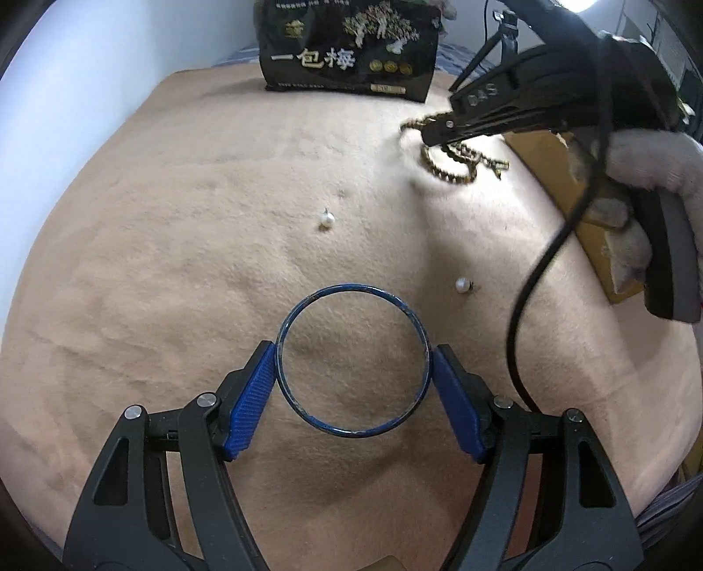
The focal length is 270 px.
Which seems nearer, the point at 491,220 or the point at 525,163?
the point at 491,220

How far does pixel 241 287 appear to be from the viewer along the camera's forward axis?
0.465 feet

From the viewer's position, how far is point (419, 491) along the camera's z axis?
9.5cm

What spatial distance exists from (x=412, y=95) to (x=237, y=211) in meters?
0.288

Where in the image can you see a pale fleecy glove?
(646, 163)

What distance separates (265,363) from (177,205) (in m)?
0.151

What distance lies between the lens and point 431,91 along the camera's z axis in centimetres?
34.5

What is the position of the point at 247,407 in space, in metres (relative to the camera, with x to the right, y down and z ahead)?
(-0.034, 0.043, 0.076)

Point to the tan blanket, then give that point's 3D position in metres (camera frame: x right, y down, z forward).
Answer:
(176, 272), at (-0.109, -0.003, 0.142)

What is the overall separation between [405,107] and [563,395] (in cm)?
34.1

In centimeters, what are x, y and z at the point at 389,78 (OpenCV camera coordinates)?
(4.7, -25.8, 28.0)

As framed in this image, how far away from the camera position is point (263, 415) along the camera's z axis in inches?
4.31

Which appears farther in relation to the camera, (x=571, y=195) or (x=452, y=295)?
(x=571, y=195)

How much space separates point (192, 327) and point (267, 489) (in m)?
0.092

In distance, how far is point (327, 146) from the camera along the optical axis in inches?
8.61

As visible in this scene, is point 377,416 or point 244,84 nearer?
point 377,416

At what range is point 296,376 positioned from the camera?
121mm

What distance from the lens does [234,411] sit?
6.8 centimetres

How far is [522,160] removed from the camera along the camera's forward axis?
0.252m

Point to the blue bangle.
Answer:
[353, 360]
